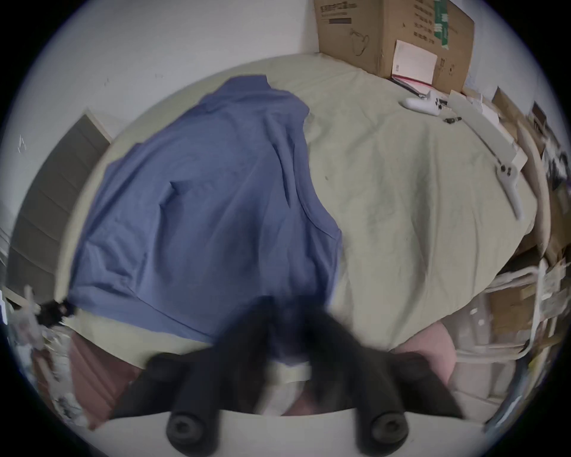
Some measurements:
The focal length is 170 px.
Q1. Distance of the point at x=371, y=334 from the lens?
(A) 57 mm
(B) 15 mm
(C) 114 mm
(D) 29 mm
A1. C

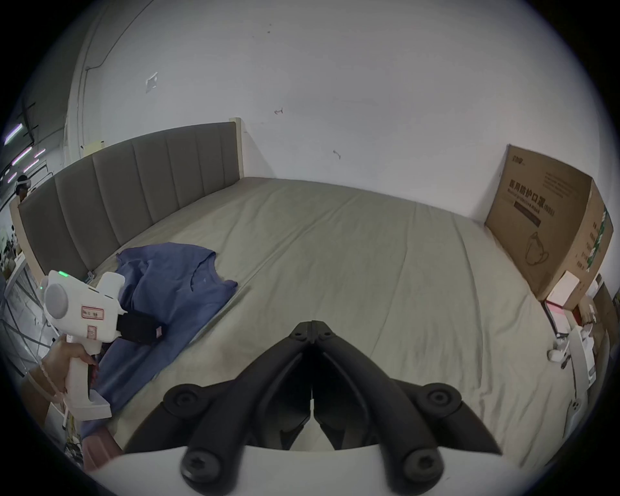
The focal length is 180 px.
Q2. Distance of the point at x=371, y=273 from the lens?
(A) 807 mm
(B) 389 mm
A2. B

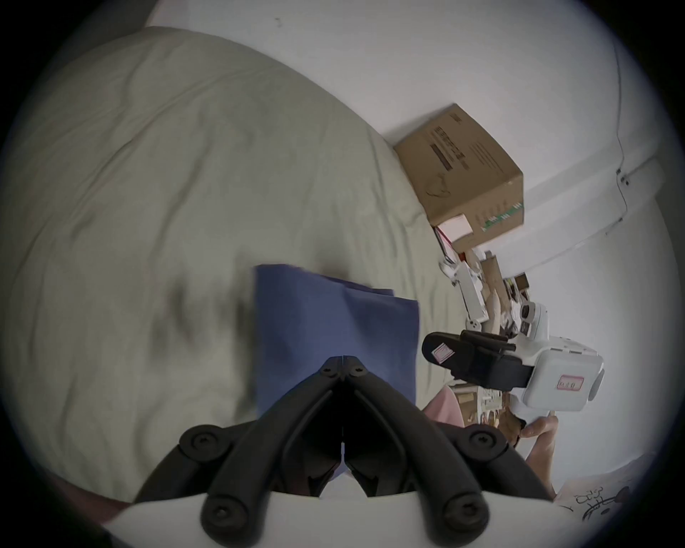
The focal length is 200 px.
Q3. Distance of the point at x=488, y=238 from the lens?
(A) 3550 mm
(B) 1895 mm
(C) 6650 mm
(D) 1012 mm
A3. D

